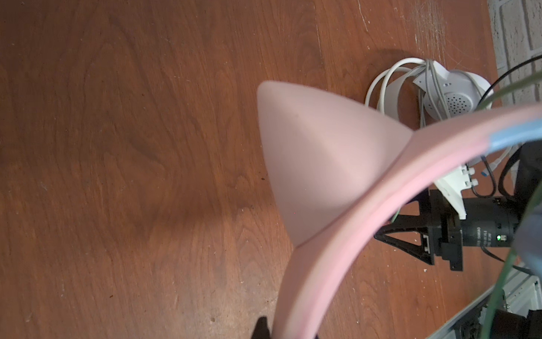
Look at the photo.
Query: When you look at this picture and think about how far things are from the camera, which would you say is nearer, point 27,305 or the white headphones at 447,94?
Result: point 27,305
Query: Please report the distance between the lens and point 238,246. Answer in inches.
Result: 11.0
Query: Not the pixel distance, the real one: how far is the white headphones at 447,94 from point 27,305 (inches)?
Result: 22.7
Query: From this vantage point, how far off is point 174,122 (inches)?
Result: 10.4
Query: Point 67,93 or point 495,111: which one is farther away from the camera?
Result: point 67,93
Query: i need the depth for point 410,28
Answer in inches.
Result: 18.6
Query: How far back from the lens is point 183,185 (inches)?
Result: 10.3
